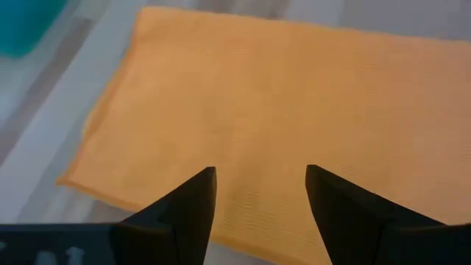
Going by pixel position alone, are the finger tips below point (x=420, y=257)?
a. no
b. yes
a.
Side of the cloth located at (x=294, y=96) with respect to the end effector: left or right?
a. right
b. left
a.
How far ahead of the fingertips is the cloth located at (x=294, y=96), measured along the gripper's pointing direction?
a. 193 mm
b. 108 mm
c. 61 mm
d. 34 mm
c.
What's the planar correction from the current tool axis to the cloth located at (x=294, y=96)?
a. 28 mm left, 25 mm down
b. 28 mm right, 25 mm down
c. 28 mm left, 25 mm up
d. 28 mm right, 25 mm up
d.
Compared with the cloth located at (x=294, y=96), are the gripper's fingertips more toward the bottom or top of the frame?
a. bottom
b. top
a.
